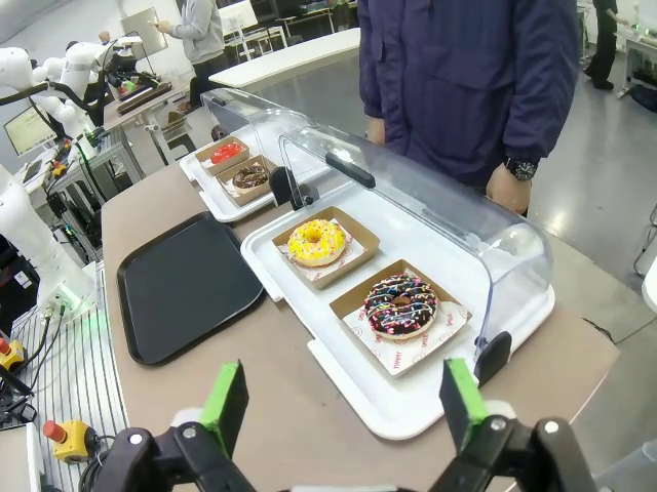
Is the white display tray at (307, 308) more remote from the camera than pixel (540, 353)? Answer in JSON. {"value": true}
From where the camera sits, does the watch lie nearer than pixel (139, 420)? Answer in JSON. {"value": false}
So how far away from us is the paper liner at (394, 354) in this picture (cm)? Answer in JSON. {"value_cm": 43.3}
